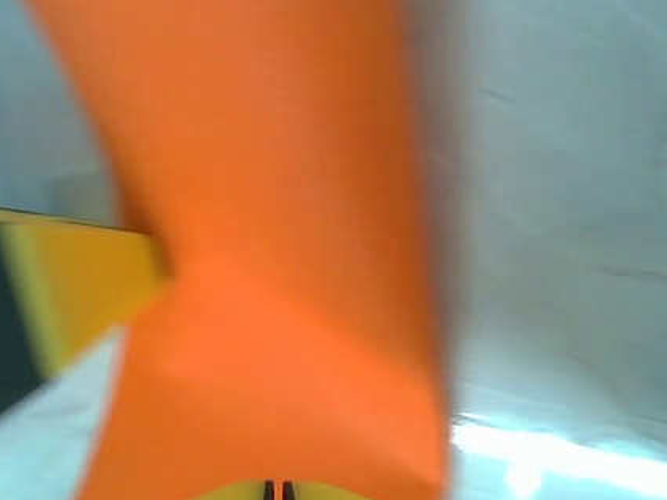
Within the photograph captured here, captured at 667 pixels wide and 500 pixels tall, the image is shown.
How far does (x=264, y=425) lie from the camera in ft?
0.493

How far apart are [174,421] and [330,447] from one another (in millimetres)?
52

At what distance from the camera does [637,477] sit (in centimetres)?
10.8

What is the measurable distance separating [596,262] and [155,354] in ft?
0.373

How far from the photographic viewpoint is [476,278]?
0.115m

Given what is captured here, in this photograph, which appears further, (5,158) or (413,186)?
(5,158)

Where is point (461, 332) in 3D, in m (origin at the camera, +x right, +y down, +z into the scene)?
(0.024, 0.015, 0.119)

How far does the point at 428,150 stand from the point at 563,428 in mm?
55

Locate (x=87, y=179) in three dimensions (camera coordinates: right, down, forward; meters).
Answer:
(-0.068, -0.020, 0.166)

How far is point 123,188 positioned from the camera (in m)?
0.159

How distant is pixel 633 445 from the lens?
0.107 metres

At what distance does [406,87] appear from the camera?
11.5 cm

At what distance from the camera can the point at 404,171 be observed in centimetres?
11.8

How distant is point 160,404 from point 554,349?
10.8 cm

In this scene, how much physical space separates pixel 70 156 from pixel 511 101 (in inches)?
4.71

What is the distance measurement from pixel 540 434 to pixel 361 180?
0.057 m

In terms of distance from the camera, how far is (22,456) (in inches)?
8.65

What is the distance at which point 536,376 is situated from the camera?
4.45 inches

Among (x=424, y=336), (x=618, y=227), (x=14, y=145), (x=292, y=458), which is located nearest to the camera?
(x=618, y=227)

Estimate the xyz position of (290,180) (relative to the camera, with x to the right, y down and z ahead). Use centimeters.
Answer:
(-0.9, -1.5, 13.1)

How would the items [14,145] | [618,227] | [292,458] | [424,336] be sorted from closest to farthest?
[618,227] < [424,336] < [292,458] < [14,145]

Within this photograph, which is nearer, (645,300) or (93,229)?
(645,300)

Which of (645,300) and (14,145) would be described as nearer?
(645,300)
